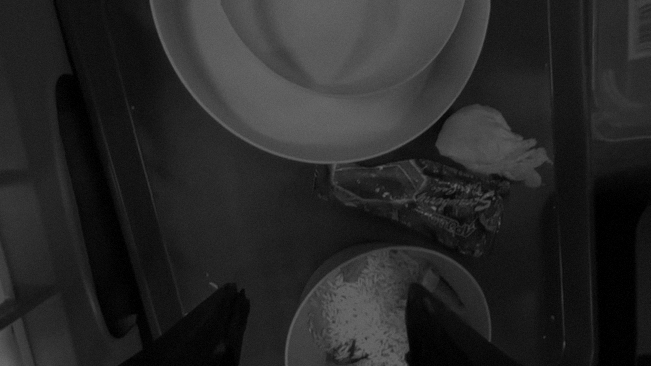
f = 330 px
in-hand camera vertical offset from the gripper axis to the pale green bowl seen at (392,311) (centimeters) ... 10.1 down
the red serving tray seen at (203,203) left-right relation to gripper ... left
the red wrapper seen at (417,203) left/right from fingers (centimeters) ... 6.1 to the right
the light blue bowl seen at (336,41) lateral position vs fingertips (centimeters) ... 0.7 to the right
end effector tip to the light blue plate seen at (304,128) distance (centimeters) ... 12.2
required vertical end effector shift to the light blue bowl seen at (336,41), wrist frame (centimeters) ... 6.2 up
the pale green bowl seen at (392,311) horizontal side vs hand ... right
